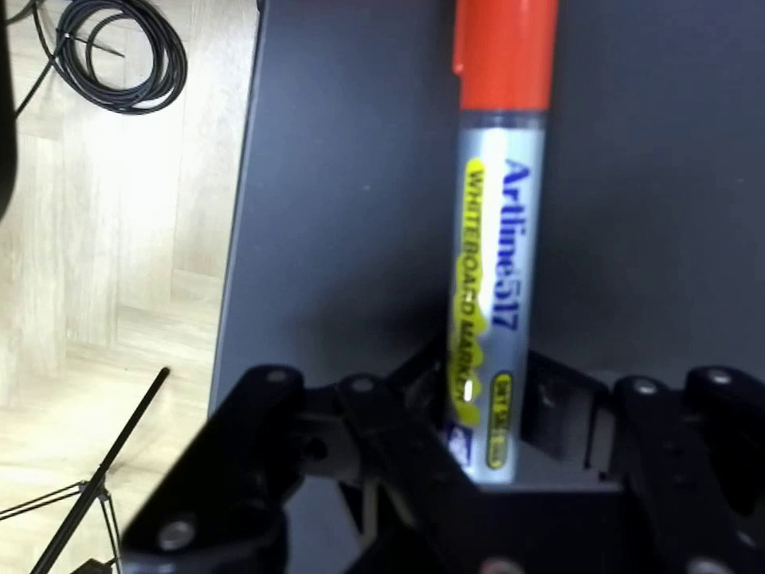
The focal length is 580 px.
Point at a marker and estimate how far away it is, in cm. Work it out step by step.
Position in the image: (499, 239)
Edges: (454, 241), (535, 245)
Size in pixels = √((535 - 454)² + (245 - 241)²) = 81 px
Physical size ≈ 1.8 cm
Depth = focal length × physical size / size in pixels = 580 × 1.8 / 81 = 12.9 cm
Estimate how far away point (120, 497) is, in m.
1.195
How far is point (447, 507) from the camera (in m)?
0.082
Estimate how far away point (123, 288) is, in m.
0.990
